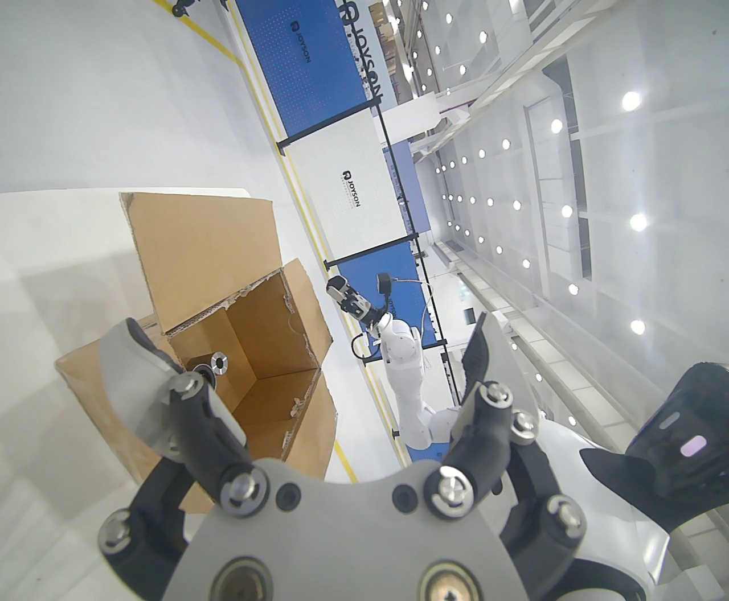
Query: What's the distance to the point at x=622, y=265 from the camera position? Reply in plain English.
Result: In this image, the depth of the point at x=622, y=265 is roughly 414 cm.
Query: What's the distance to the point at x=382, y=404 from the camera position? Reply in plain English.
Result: In this image, the depth of the point at x=382, y=404 is roughly 387 cm.
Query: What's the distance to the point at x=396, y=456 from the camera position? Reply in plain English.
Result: In this image, the depth of the point at x=396, y=456 is roughly 397 cm.
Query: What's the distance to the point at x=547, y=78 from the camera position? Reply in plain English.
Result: In this image, the depth of the point at x=547, y=78 is roughly 436 cm.
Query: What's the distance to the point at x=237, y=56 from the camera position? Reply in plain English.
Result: In this image, the depth of the point at x=237, y=56 is roughly 254 cm.
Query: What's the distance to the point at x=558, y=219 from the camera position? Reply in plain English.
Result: In this image, the depth of the point at x=558, y=219 is roughly 514 cm.
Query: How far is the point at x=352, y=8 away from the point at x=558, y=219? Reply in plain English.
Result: From the point at x=352, y=8 to the point at x=558, y=219 it is 499 cm.
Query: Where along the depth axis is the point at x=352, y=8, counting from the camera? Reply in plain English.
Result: The point at x=352, y=8 appears at a camera distance of 252 cm.
